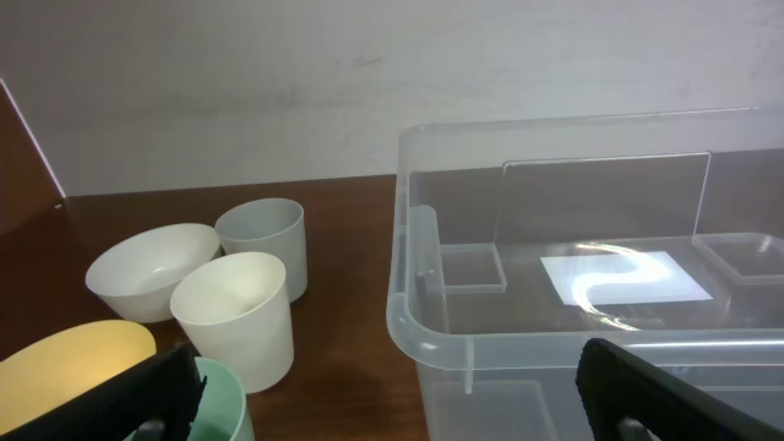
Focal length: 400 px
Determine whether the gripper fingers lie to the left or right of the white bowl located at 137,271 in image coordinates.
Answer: right
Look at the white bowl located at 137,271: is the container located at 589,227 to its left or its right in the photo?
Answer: right
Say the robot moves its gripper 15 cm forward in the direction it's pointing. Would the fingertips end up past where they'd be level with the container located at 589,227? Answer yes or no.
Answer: no
